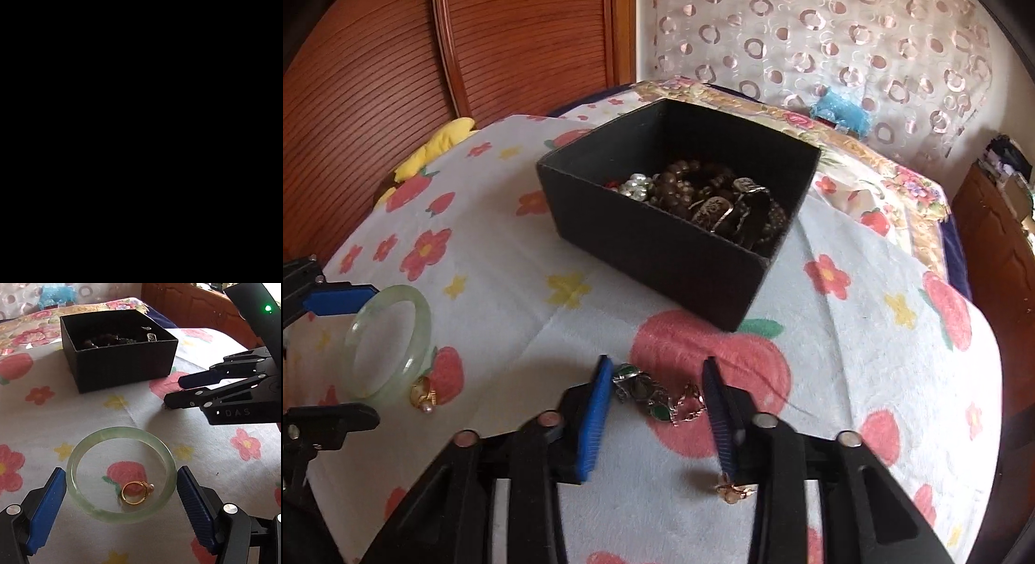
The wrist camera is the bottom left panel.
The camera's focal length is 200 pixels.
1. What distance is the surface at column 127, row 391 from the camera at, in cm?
23.6 centimeters
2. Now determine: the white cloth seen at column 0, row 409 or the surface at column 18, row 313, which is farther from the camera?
The surface at column 18, row 313
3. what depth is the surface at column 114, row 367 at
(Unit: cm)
21.6 centimeters
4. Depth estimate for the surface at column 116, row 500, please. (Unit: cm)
14.8 centimeters
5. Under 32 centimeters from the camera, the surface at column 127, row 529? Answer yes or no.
Yes
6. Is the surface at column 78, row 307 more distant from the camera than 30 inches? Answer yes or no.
Yes
